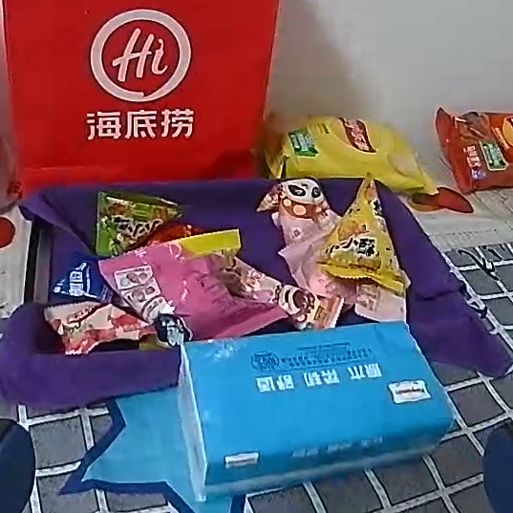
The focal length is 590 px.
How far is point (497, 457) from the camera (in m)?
0.107
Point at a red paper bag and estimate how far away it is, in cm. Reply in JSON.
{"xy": [138, 15], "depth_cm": 44.0}
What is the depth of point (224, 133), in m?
0.529
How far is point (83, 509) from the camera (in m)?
0.318
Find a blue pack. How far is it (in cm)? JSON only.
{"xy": [271, 408], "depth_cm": 32.7}
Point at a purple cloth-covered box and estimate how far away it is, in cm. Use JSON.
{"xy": [38, 377], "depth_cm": 35.5}
